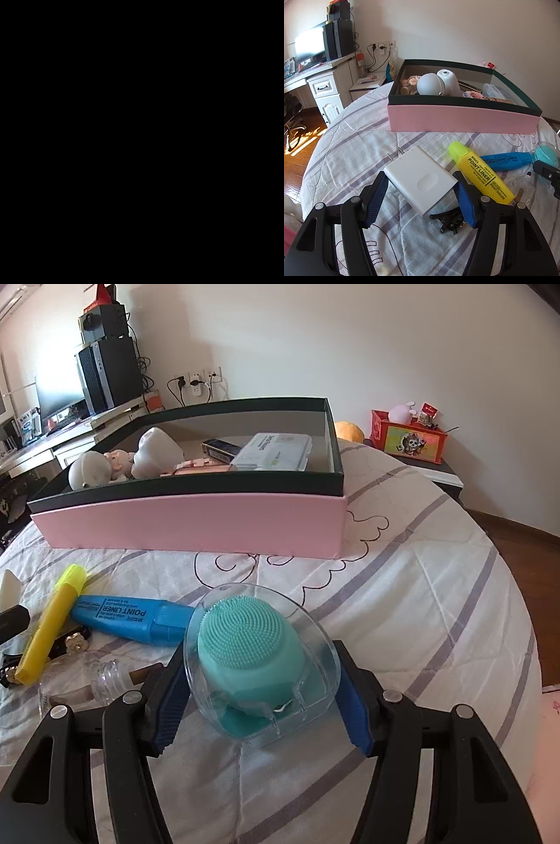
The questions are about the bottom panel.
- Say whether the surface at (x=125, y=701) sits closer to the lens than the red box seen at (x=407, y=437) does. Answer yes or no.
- yes
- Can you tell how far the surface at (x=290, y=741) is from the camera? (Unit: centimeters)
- 9.4 cm or so.
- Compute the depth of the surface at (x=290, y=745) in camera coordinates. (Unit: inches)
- 3.7 in or so.
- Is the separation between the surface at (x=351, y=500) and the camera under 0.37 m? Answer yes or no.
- yes
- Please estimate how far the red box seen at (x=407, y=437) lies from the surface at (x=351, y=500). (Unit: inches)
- ~41.4 in
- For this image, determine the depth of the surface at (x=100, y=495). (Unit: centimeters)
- About 15.5 cm.
